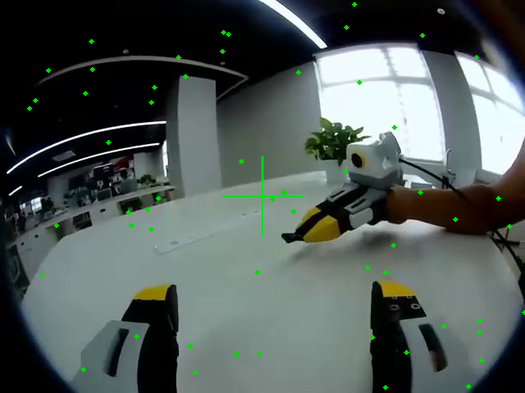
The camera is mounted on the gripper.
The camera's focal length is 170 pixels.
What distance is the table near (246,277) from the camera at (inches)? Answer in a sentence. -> The picture puts the table near (246,277) at a depth of 8.0 inches.
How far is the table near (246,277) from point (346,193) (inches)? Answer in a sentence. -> The Euclidean distance from the table near (246,277) to point (346,193) measures 7.5 inches.
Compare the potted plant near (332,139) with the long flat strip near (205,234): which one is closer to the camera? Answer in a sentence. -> Of the potted plant near (332,139) and the long flat strip near (205,234), the lower depth value goes to the long flat strip.
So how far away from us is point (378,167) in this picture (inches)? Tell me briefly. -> The distance between the lens and point (378,167) is 7.8 inches.
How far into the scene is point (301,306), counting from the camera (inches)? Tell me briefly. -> Point (301,306) appears at a camera distance of 5.9 inches.
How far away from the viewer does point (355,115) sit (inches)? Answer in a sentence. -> From where the picture was taken, point (355,115) is about 75.0 inches away.
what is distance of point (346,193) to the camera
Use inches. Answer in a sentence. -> Relative to the camera, point (346,193) sits at a depth of 10.0 inches.
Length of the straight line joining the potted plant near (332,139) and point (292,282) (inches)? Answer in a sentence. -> The distance separating the potted plant near (332,139) and point (292,282) is roughly 32.1 inches.
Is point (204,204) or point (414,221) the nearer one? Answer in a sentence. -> Measured from the camera, the closer of point (204,204) and point (414,221) is point (414,221).
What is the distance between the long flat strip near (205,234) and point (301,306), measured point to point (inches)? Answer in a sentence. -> The distance of the long flat strip near (205,234) from point (301,306) is about 10.6 inches.
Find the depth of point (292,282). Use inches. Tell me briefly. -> Point (292,282) has a depth from the camera of 7.4 inches.
